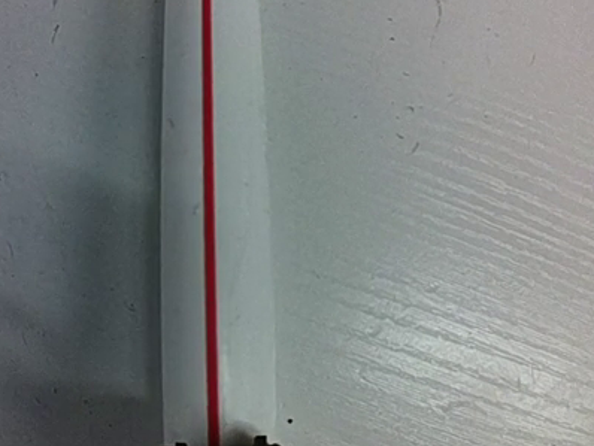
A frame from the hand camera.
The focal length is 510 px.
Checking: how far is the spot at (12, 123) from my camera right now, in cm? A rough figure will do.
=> 13
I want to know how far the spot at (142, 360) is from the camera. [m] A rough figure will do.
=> 0.12
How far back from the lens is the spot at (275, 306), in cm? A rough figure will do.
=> 12
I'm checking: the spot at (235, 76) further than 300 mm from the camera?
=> no
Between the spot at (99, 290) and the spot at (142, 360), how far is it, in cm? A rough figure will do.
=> 2
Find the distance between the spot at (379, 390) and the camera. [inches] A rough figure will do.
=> 5
